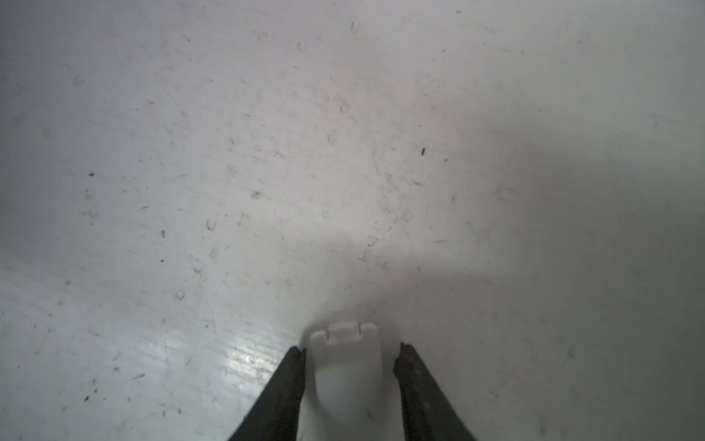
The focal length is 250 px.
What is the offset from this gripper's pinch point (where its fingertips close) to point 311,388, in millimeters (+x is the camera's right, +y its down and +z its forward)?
(-15, 13, 3)

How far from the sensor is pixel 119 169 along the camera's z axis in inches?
4.02

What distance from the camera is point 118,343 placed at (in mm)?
98

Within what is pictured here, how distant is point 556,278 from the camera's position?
0.325 ft

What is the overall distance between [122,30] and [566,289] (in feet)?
0.692

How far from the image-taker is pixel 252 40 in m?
0.106

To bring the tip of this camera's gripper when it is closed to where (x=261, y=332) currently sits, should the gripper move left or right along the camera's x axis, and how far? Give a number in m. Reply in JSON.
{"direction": "left", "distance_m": 0.035}

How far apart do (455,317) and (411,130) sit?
0.241 ft

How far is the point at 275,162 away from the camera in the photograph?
0.102 meters

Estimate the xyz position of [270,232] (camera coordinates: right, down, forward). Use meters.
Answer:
(-0.033, 0.006, 0.100)

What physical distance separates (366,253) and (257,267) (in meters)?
0.044

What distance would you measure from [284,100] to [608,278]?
0.486ft

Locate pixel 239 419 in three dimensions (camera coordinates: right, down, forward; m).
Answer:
(-0.044, 0.074, 0.097)

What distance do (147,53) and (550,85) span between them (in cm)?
17.2

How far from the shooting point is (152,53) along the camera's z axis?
10.5 centimetres

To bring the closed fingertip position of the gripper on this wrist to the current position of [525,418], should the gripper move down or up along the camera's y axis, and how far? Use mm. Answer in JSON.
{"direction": "down", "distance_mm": 23}

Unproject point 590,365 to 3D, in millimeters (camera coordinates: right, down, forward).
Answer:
(94, 55, 97)

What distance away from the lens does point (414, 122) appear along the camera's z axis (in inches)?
4.07

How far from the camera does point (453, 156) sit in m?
0.103

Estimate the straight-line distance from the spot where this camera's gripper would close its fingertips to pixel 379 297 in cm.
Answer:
2.4

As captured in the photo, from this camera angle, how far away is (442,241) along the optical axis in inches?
3.95

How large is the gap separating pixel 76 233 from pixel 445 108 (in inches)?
6.28
